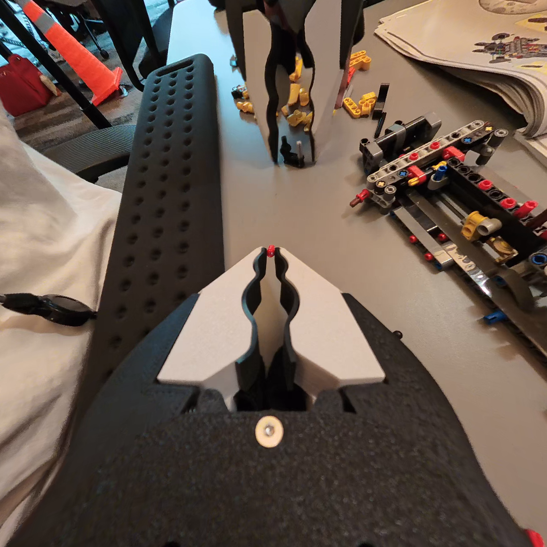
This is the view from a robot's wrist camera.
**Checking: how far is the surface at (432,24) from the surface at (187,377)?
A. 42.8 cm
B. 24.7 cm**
A.

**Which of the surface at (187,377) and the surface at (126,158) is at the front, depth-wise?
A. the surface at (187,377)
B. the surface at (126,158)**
A.

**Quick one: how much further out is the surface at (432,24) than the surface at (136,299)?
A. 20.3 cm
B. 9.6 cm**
B.

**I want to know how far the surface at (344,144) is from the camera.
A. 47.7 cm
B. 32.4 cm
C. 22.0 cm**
C.

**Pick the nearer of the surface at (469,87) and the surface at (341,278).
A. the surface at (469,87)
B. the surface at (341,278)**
B.

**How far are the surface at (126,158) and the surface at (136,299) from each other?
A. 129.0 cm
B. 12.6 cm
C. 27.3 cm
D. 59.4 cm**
C.

